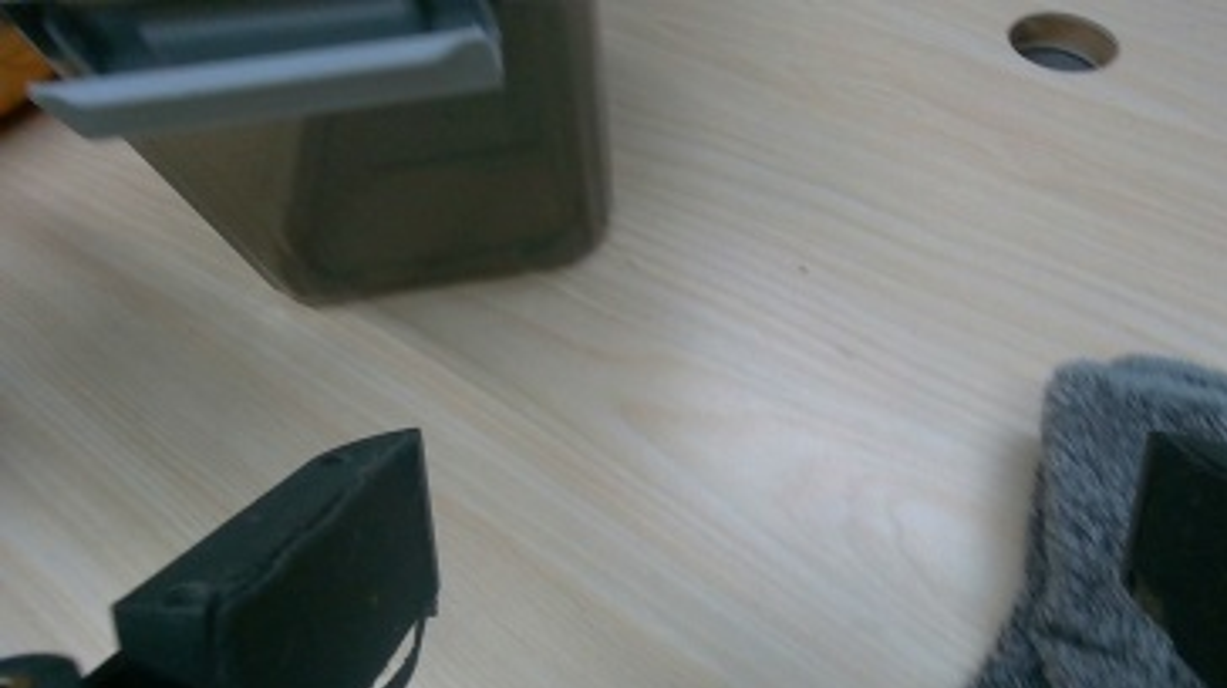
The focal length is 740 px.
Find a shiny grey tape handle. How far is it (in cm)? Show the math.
Location: (443, 62)
Opposite edges: (263, 54), (272, 120)
Size in the image = sqrt((272 - 263)^2 + (120 - 54)^2) = 67 px
Actual size: about 1.4 cm
Depth = focal length * actual size / size in the image = 740 * 1.4 / 67 = 15.5 cm
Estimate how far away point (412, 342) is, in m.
0.250
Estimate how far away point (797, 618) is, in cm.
19.6
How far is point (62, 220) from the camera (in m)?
0.287
